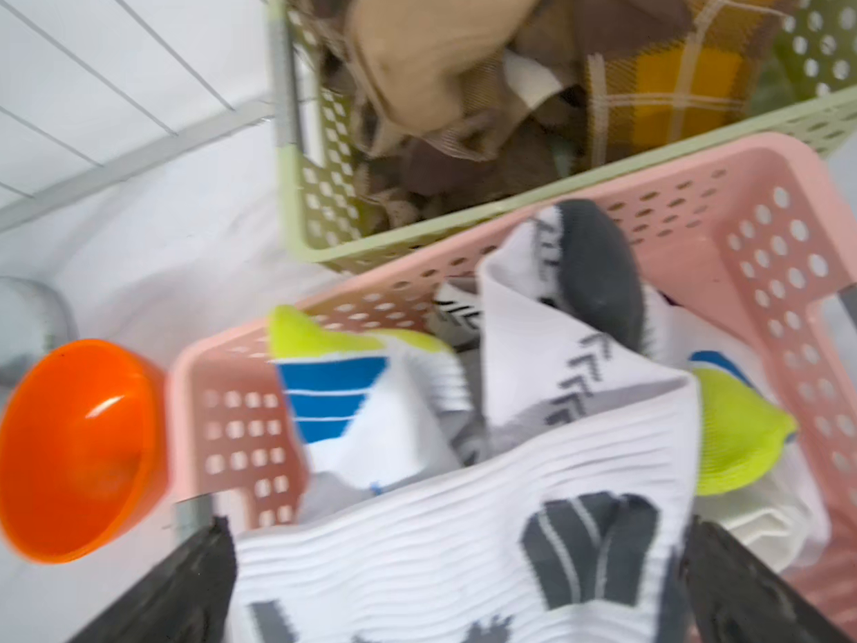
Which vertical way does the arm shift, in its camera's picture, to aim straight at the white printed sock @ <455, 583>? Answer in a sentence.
In my own camera frame, to point at the white printed sock @ <455, 583> I have to go down.
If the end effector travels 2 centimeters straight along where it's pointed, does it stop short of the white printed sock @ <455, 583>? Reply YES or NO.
YES
